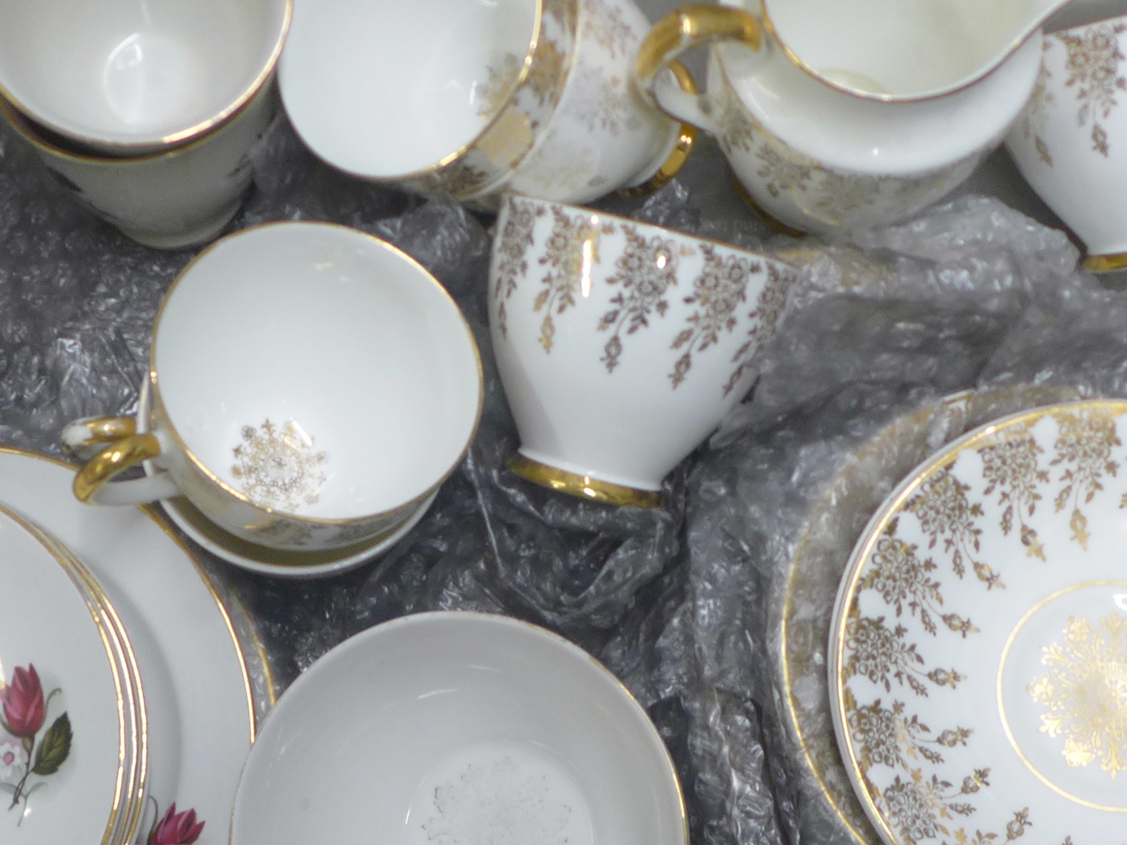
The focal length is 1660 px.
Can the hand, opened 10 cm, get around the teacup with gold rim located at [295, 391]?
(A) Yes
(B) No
(A) Yes
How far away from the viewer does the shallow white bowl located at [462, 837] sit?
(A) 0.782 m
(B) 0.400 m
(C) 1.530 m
(B) 0.400 m
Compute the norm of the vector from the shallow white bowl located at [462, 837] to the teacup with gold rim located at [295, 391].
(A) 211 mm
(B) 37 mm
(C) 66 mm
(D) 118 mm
(D) 118 mm
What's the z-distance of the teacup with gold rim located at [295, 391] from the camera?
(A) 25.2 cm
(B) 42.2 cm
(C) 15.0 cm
(B) 42.2 cm
